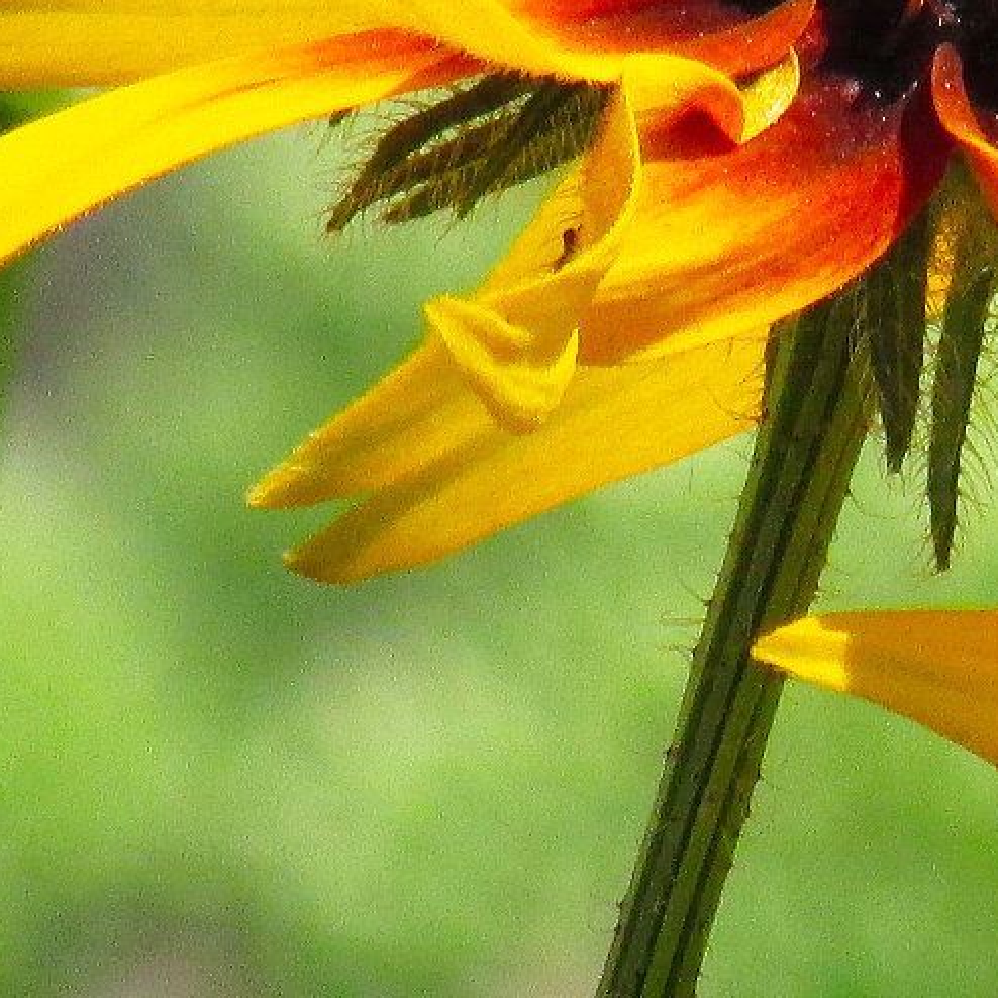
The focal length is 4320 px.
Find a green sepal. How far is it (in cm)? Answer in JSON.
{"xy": [956, 382], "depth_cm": 13.8}
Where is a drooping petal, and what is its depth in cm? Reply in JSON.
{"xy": [207, 17], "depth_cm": 13.6}
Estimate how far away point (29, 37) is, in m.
0.136
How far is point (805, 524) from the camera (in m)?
0.136
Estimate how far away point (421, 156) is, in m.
0.143
